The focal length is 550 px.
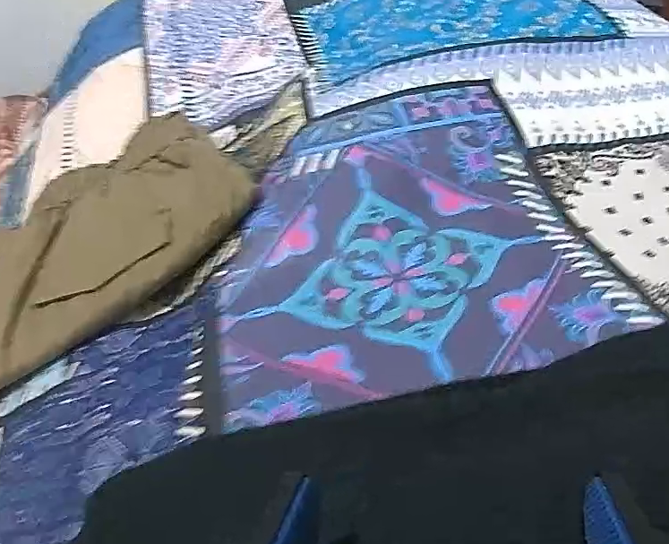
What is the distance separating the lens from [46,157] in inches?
21.89

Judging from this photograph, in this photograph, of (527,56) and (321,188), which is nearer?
(321,188)

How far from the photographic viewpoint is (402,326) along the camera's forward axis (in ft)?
0.81

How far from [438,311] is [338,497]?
113 mm

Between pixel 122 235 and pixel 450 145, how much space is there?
235 millimetres

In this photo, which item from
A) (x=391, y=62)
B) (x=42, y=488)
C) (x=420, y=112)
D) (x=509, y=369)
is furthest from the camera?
(x=391, y=62)

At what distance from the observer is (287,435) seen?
18.9 centimetres

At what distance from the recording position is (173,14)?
603 mm

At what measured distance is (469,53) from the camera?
380mm

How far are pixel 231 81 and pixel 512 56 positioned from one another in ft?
0.92

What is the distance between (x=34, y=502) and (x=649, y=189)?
0.41 m

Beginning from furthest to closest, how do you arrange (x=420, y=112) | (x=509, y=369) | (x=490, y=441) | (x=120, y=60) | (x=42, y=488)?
(x=120, y=60) > (x=420, y=112) > (x=42, y=488) > (x=509, y=369) > (x=490, y=441)

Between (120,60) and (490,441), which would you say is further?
(120,60)

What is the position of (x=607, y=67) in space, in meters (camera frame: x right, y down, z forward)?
(0.202, -0.167, 0.372)

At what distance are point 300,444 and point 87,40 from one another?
2.366 ft

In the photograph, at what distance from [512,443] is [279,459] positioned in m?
0.08

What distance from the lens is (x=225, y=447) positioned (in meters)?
0.20

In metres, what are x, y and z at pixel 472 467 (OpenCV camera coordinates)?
(0.041, 0.059, 0.157)

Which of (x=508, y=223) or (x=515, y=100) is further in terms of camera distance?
(x=515, y=100)

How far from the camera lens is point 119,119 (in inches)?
21.14

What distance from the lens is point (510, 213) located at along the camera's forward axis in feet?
0.97

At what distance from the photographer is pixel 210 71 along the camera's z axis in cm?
54.3

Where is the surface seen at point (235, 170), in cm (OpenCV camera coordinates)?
(-6.8, -6.8, 36.3)
